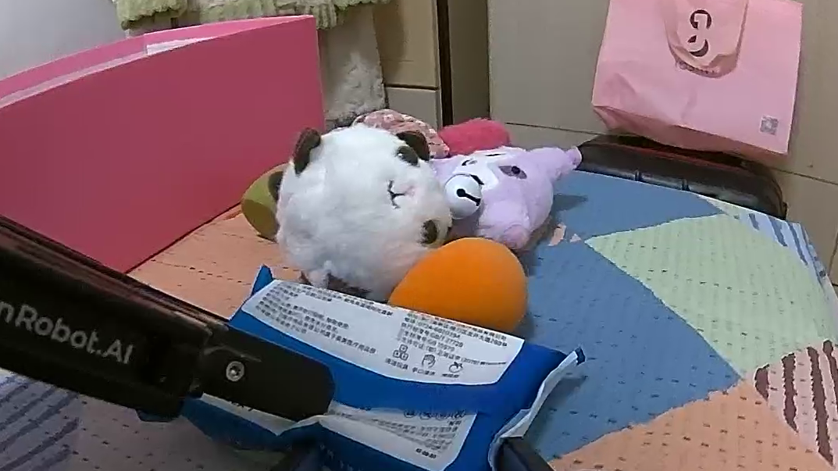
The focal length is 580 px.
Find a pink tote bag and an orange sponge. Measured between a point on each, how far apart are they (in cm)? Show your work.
Pink tote bag: pixel (696, 60), depth ≈ 73.1 cm
Orange sponge: pixel (470, 279), depth ≈ 20.0 cm
Offset in the image plane ≈ 56.0 cm
Depth offset = 73.1 - 20.0 = 53.1 cm
Total distance = sqrt(offset in the image plane^2 + depth offset^2) = sqrt(56.0^2 + 53.1^2) = 77.2 cm
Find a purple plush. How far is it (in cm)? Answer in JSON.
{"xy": [501, 190], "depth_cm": 26.8}
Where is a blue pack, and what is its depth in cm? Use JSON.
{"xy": [426, 392], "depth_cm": 16.1}
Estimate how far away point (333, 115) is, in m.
1.266
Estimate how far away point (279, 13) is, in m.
0.955
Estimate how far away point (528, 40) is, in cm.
96.3
